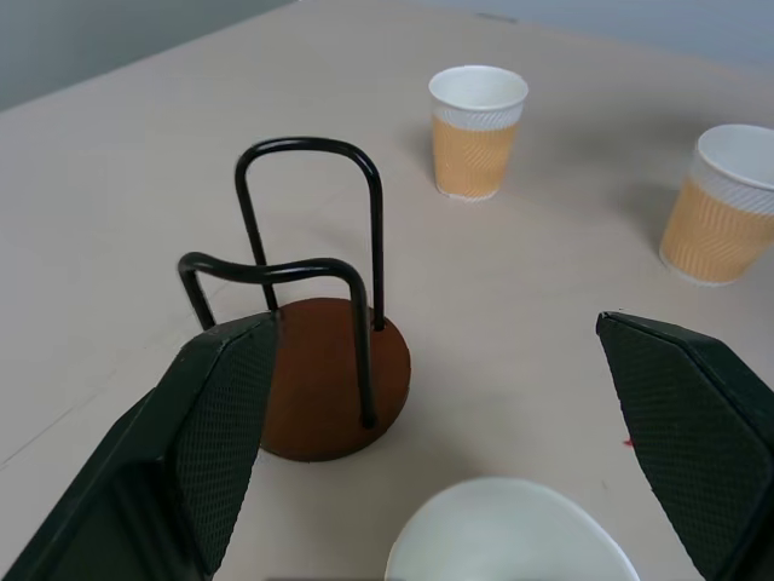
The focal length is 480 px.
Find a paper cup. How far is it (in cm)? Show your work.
Location: (477, 97)
Opposite edges: (478, 65), (478, 200)
Size in pixels = 200 - 65 = 135 px
True size ~ 10.1 cm
Depth = focal length * true size / size in pixels = 480 * 10.1 / 135 = 35.9 cm
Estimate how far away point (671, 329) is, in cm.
8.4
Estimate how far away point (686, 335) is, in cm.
8.0
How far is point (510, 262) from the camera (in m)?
0.335
